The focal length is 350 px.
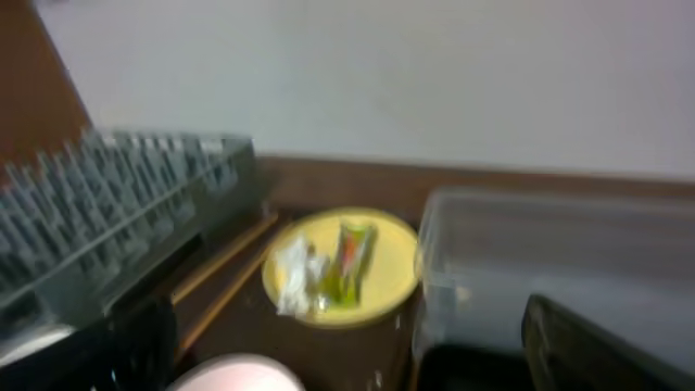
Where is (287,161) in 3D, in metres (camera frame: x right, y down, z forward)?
(-0.115, -0.066, 0.715)

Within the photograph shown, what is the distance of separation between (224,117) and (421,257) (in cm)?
63.2

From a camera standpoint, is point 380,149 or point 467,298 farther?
point 380,149

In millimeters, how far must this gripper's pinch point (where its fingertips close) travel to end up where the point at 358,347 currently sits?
254

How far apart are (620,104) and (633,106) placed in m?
0.02

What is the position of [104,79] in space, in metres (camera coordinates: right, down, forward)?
(-0.586, -0.279, 0.854)

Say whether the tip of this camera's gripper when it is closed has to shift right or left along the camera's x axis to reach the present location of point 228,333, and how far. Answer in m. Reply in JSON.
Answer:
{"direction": "left", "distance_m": 0.117}

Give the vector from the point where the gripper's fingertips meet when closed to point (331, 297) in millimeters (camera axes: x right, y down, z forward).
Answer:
(-13, 73, 273)

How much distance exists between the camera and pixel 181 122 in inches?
32.41

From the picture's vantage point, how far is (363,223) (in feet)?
1.53

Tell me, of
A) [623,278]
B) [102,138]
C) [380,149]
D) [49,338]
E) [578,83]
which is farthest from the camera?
[102,138]

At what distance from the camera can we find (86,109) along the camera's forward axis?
3.064 feet

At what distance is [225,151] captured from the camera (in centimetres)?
54.5

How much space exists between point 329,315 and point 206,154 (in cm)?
41.1

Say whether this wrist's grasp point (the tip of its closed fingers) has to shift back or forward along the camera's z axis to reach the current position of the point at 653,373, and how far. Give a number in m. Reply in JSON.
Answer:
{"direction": "back", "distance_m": 0.032}

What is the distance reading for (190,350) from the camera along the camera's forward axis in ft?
1.12

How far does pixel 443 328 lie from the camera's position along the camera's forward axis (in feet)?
0.95

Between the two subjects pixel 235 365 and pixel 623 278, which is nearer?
pixel 235 365

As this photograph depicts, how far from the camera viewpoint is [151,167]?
2.198ft

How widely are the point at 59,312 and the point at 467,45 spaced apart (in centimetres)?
60.2

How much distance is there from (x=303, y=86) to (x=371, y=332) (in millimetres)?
480

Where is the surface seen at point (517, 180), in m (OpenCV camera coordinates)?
(0.271, -0.020, 0.549)

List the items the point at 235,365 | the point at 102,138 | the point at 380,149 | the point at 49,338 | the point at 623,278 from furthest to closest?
the point at 102,138, the point at 380,149, the point at 623,278, the point at 49,338, the point at 235,365

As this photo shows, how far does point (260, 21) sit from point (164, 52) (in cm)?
25.8

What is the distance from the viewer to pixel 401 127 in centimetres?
63.0

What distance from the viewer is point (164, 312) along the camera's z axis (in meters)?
0.09
